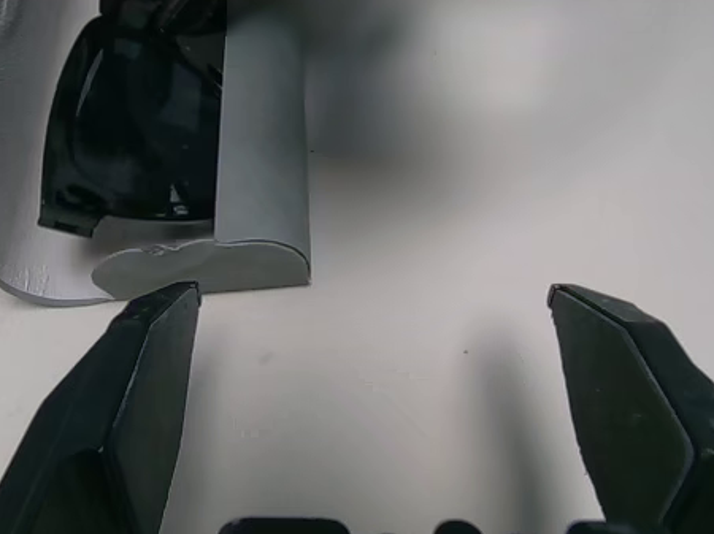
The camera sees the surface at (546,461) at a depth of 14.6 cm.
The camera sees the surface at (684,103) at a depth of 19.3 cm.
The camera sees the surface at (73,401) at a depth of 8.1 cm.
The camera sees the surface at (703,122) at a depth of 18.9 cm.
